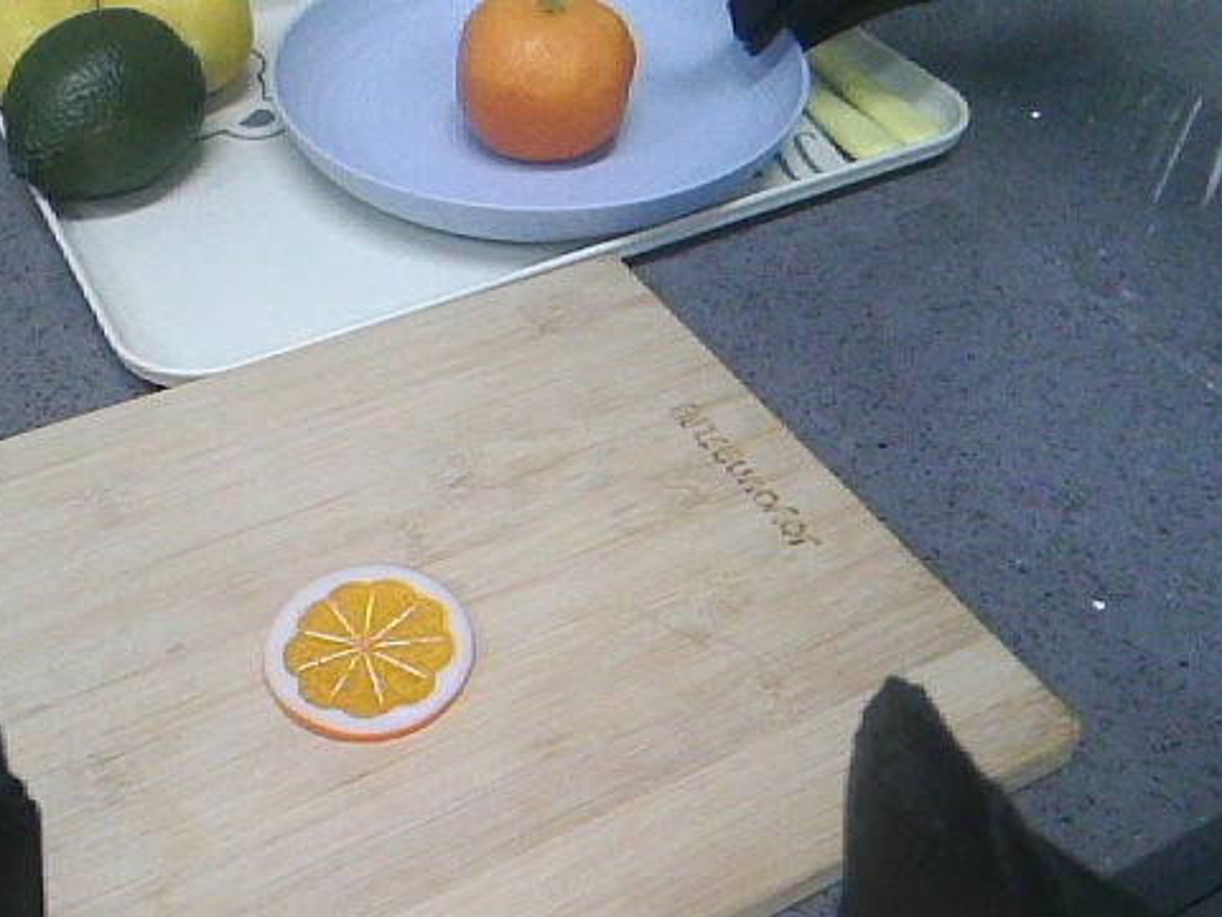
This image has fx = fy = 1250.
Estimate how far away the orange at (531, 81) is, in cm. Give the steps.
True size ≈ 7.0 cm
Opposite edges: (456, 81), (630, 81)
Size in the image = 630 − 456 = 174 px
Distance from the camera = focal length × true size / size in the image = 1250 × 7.0 / 174 = 50.3 cm
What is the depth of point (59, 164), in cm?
48.5
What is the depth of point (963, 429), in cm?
42.2
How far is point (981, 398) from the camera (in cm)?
43.1
